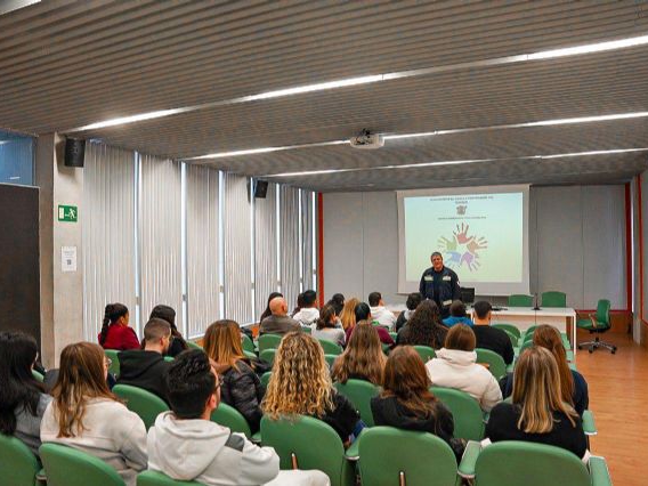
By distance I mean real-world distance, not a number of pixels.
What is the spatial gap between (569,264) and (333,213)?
586cm

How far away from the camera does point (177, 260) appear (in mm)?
8844

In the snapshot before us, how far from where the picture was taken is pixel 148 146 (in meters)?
7.49

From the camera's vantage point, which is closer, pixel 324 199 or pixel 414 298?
pixel 414 298

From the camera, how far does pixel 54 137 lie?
21.1ft

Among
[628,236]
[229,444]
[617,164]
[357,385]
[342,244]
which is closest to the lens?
[229,444]

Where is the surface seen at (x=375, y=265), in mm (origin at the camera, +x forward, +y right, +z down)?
(13656, 1337, 573)

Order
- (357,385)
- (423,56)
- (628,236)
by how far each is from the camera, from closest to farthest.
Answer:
(357,385) → (423,56) → (628,236)

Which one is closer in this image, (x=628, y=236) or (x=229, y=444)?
(x=229, y=444)

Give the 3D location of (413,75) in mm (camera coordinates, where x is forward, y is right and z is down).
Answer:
(4520, 764, -1425)

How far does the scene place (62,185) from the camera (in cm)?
655

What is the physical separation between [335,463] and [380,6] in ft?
8.57

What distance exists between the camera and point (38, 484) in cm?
241

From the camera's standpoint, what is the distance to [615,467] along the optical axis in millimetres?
4305

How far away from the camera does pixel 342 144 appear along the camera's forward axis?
7535 millimetres

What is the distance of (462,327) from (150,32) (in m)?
2.88

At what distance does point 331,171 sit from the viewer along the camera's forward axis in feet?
33.6

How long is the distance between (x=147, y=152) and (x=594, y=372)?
24.5 feet

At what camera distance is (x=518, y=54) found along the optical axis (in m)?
4.02

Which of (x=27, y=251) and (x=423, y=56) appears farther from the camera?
(x=27, y=251)

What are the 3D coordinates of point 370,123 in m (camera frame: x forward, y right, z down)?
(6.25, 0.54, -1.41)

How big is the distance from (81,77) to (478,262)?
9.37m

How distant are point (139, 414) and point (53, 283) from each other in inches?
157
